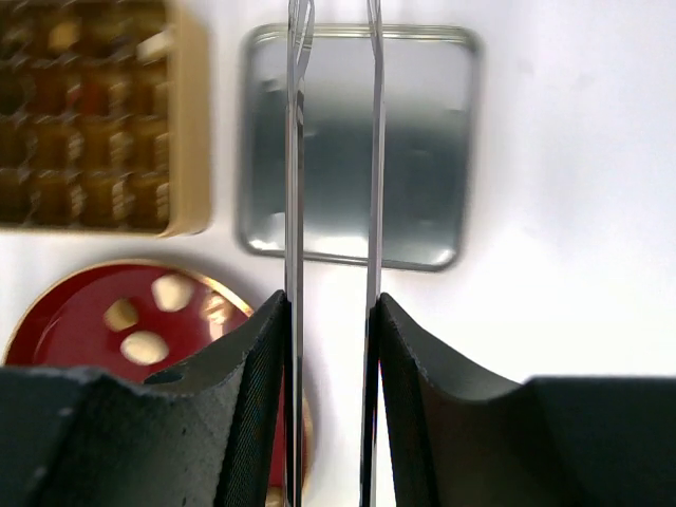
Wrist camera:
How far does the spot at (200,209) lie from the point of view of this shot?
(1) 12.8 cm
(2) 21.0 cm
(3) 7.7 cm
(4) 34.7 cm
(4) 34.7 cm
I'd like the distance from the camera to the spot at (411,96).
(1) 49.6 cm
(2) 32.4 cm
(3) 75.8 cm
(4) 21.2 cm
(2) 32.4 cm
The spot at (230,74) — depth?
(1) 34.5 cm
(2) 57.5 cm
(1) 34.5 cm
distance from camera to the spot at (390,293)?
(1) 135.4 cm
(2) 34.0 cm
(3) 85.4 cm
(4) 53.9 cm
(2) 34.0 cm
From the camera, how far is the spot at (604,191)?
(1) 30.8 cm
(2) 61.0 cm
(1) 30.8 cm
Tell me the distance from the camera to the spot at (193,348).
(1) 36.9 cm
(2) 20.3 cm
(1) 36.9 cm
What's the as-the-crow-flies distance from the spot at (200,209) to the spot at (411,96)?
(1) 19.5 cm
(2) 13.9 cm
(1) 19.5 cm
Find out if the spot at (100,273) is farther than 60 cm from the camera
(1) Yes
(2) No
(2) No
